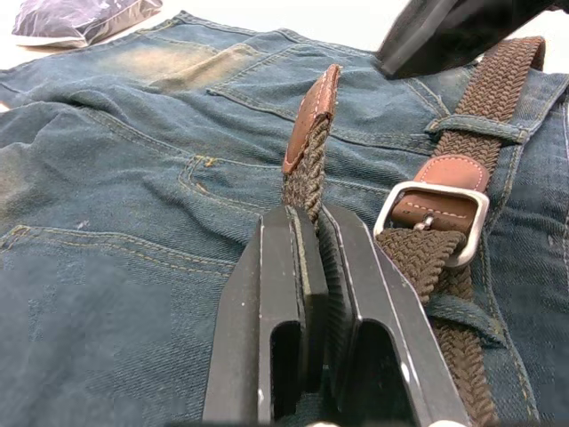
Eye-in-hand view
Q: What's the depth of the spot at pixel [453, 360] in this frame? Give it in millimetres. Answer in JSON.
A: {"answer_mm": 115}
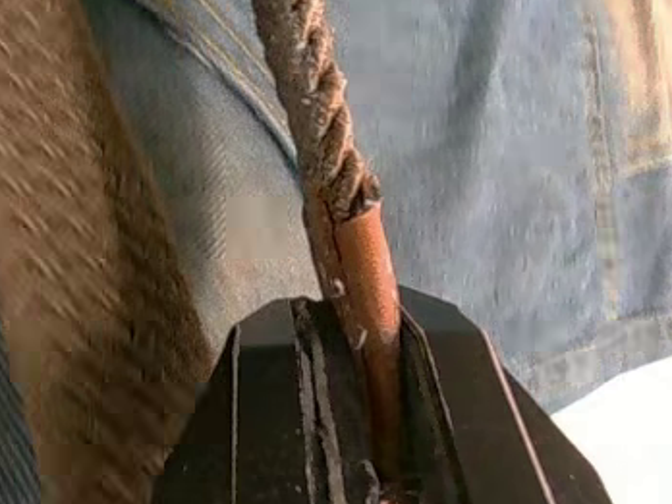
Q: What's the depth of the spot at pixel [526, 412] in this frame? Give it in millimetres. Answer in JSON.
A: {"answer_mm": 71}
